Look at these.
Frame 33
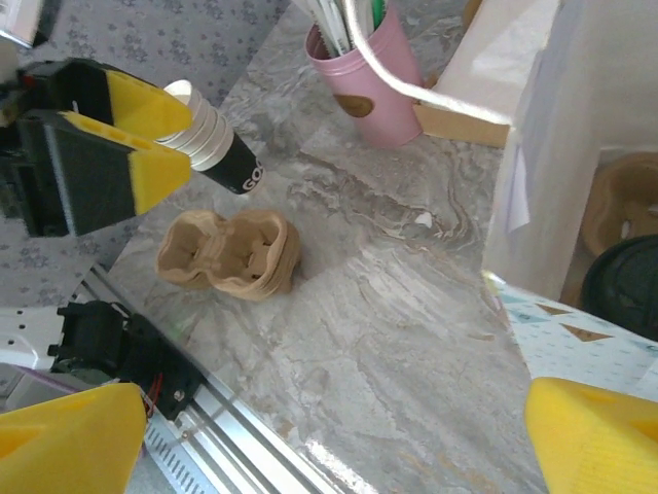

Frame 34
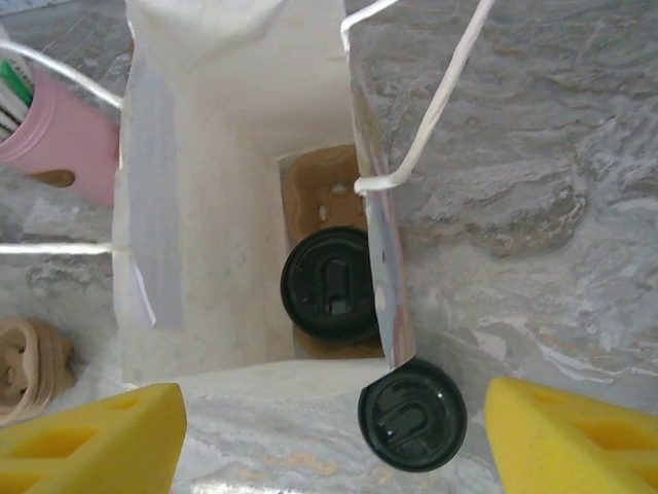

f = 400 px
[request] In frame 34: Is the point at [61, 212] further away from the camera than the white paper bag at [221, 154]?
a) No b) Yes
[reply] b
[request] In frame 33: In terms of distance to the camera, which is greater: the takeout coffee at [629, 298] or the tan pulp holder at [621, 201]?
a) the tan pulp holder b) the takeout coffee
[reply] a
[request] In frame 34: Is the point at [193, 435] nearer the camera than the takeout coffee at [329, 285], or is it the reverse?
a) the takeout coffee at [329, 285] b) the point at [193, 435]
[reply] a
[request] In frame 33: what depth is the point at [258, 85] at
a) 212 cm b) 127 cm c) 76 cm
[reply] c
